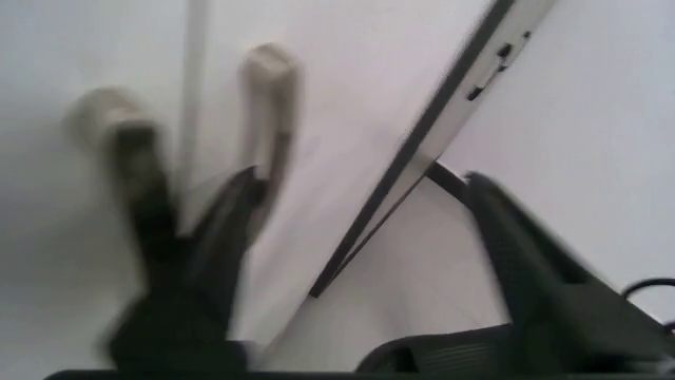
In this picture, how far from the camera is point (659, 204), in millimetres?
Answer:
923 mm
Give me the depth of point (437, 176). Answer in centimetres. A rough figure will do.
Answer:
139 cm
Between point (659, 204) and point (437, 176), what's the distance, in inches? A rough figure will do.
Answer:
27 in
